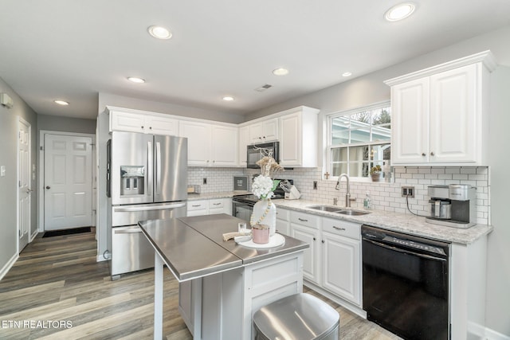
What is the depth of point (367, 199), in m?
2.774
